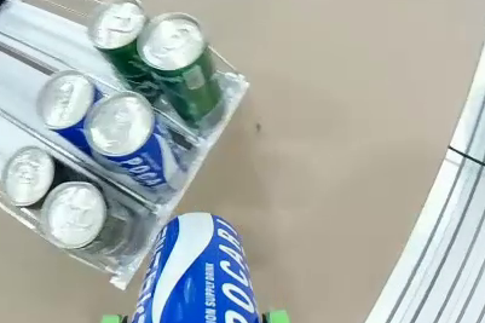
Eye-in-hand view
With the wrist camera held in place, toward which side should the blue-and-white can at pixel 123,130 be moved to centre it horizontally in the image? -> right
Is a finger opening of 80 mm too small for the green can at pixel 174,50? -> No.
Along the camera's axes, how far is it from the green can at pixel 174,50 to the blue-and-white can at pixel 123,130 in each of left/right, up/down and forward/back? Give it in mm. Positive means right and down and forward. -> -36, 63, -7
